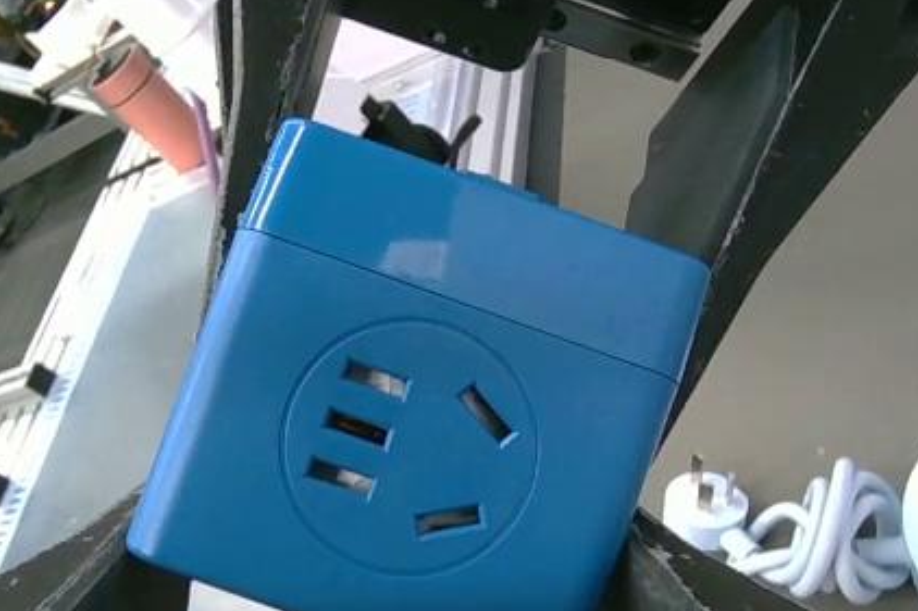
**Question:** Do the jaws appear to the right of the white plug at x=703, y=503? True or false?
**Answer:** False

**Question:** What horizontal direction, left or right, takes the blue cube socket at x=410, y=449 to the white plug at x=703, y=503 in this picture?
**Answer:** Right

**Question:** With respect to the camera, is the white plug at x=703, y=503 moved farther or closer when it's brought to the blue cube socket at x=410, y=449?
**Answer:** Closer

